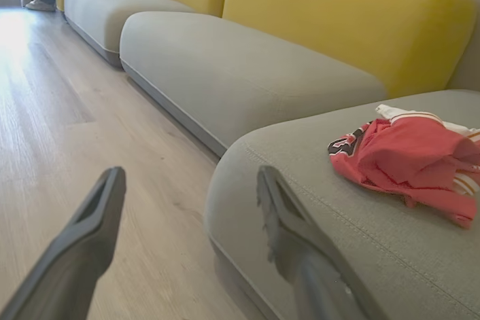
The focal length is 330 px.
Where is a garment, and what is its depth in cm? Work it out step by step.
Location: (421, 157)
Opposite edges: (397, 193), (429, 113)
Span in pixels = √((429 − 397)² + (193 − 113)²) = 86 px
Real span ≈ 11.3 cm
Distance = focal length × real span / span in pixels = 330 × 11.3 / 86 = 43.4 cm
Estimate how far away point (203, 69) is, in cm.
108.1
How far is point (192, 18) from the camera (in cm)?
152.2
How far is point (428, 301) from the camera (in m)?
0.366
